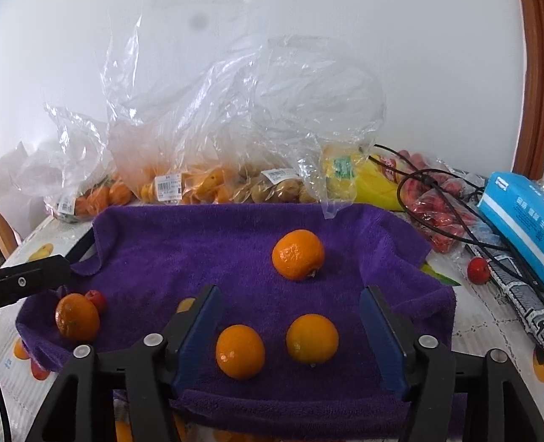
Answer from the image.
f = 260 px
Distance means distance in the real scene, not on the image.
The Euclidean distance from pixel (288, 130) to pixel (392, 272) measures 132 millimetres.
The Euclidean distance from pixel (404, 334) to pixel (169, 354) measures 75 millimetres.
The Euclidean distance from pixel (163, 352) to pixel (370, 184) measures 290 millimetres.
